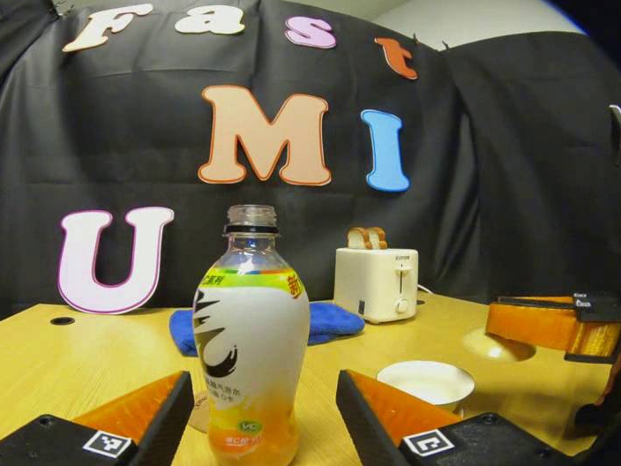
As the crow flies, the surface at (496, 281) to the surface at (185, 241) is 117 centimetres.
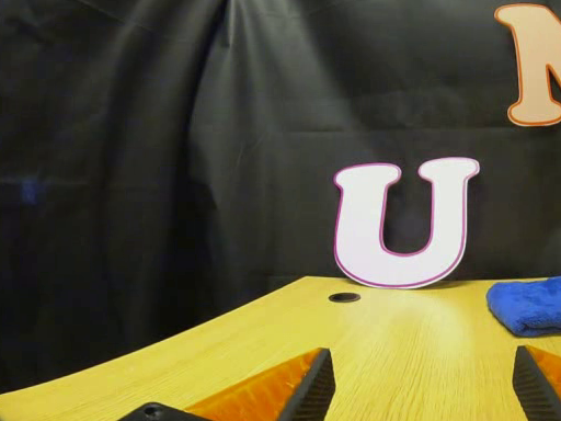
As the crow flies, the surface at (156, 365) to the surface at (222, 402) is 29 centimetres.
